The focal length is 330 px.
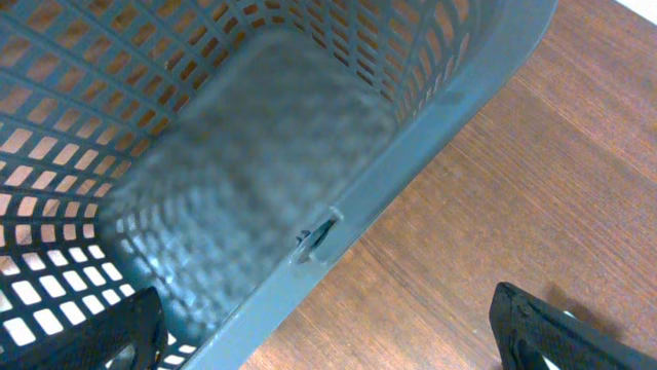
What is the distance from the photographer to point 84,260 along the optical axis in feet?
1.217

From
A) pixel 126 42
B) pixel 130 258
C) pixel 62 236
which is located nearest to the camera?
pixel 126 42

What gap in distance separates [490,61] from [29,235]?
1.427ft

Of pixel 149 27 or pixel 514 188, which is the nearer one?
pixel 149 27

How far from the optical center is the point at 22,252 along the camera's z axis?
323mm

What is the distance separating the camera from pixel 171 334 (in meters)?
0.381

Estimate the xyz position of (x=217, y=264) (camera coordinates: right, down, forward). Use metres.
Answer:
(-0.133, 0.093, 0.393)

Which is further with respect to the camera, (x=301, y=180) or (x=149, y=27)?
(x=301, y=180)

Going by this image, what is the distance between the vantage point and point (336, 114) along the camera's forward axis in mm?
396

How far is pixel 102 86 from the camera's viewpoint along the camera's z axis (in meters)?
0.318

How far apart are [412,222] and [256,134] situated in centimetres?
21.6

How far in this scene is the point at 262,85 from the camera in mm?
412

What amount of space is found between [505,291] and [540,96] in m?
0.390

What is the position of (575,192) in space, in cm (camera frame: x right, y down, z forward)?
(27.8, 0.8, 37.3)

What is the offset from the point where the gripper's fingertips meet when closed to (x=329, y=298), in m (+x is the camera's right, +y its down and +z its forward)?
(0.000, 0.101, 0.305)

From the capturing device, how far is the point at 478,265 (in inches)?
14.92

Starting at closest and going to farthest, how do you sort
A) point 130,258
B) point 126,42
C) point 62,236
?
point 126,42 < point 62,236 < point 130,258

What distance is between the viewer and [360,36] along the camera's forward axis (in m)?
0.314

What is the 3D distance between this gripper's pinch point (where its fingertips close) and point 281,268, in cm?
4.2

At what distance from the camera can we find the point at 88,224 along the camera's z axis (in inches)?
15.81

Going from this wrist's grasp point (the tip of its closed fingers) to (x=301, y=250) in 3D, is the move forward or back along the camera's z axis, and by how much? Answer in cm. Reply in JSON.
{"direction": "forward", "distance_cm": 3.4}

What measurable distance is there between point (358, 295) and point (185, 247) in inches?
8.51

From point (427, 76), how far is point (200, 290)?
0.337m

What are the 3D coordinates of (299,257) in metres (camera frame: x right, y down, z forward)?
(-0.012, 0.028, 0.130)

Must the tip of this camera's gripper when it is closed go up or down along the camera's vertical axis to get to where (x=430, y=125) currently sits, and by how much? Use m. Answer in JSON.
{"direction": "up", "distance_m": 0.057}

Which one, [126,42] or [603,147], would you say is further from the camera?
[603,147]

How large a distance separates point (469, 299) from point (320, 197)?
0.672 feet
